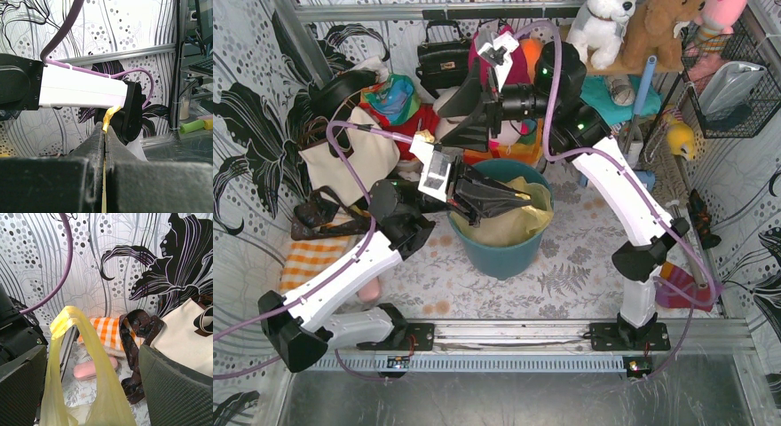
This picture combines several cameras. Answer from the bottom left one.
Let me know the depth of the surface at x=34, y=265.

In this image, the depth of the surface at x=34, y=265 is roughly 0.687 meters.

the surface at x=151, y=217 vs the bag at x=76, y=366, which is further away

Checking the surface at x=151, y=217 against the bag at x=76, y=366, the farther from the camera turns out to be the bag at x=76, y=366.

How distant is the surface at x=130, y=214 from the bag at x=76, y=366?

The straight-line distance between the bag at x=76, y=366 and the surface at x=130, y=214 is 0.515 meters.

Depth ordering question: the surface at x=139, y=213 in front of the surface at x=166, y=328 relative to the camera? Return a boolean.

true

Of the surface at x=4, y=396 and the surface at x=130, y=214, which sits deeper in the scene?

When the surface at x=4, y=396 and the surface at x=130, y=214 are compared by camera distance, the farther is the surface at x=130, y=214.

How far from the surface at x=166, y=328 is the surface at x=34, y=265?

Measured in 3D, the distance from the surface at x=34, y=265 to the surface at x=166, y=328 is 0.518 meters.

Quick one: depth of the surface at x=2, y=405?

The surface at x=2, y=405 is at a depth of 0.075 meters.

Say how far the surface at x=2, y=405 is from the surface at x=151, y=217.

The straight-line distance between the surface at x=2, y=405 and the surface at x=151, y=217 is 0.589 meters.

